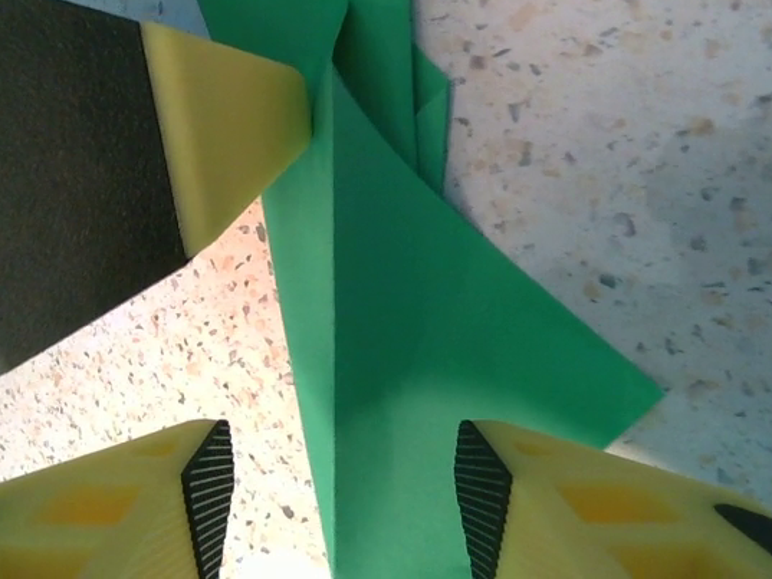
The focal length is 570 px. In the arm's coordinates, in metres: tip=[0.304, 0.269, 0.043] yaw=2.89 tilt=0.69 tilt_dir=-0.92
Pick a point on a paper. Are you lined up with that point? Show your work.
Paper: at (406, 321)
Going straight down, the gripper lands at: (427, 392)
Gap right in the image ≈ -0.004 m
Gap up in the image ≈ 0.015 m
Image right, in the arm's axes = (cos(yaw), sin(yaw)) = (cos(2.89), sin(2.89)) = (-0.969, 0.249)
Image up, in the arm's axes = (-sin(yaw), cos(yaw)) = (-0.249, -0.969)
Move = gap right · image right + gap up · image up = -0.004 · (-0.969, 0.249) + 0.015 · (-0.249, -0.969) = (0.000, -0.016) m
New position = tip + move = (0.304, 0.269) + (0.000, -0.016) = (0.304, 0.253) m
Distance to move = √(0.000² + (-0.016)²) = 0.016 m
Lined up (within 0.02 m)? 0.016 < 0.02, so yes
